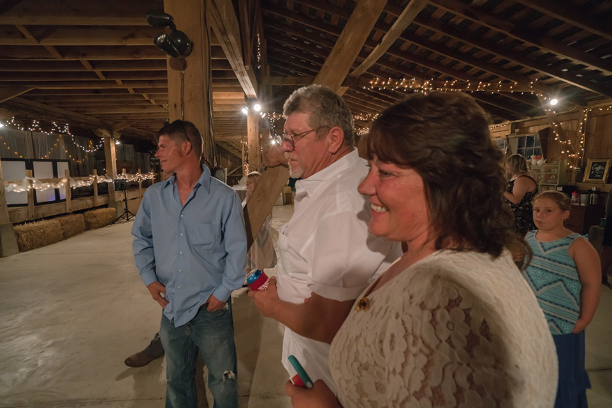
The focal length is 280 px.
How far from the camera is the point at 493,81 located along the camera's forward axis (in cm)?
635

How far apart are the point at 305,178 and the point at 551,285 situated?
1.97m

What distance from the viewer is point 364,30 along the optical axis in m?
2.51

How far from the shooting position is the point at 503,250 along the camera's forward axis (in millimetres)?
684

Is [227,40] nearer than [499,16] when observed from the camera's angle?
Yes

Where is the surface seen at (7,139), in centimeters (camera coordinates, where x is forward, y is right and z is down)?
(971, -1048, -227)

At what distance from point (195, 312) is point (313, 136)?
52.5 inches

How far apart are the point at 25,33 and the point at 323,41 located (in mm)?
5093

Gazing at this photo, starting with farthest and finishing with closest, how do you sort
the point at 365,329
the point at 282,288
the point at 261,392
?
the point at 261,392
the point at 282,288
the point at 365,329

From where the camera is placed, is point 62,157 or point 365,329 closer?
point 365,329

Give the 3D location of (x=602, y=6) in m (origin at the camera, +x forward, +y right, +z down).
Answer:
(4.01, 4.31, -2.87)

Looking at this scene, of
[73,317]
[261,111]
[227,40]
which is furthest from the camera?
[261,111]

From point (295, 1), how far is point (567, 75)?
5660 millimetres

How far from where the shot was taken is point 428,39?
18.8ft

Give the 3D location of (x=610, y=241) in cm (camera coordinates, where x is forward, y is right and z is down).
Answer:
(453, 499, 62)

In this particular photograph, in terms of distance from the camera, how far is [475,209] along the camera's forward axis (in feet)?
2.25

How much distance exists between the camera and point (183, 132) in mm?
1834

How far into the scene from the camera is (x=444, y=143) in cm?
68

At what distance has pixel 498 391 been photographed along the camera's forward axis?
0.51 metres

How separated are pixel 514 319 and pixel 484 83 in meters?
7.42

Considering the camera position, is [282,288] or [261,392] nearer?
[282,288]

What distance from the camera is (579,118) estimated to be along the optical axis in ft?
21.9

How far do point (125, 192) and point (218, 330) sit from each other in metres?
12.6
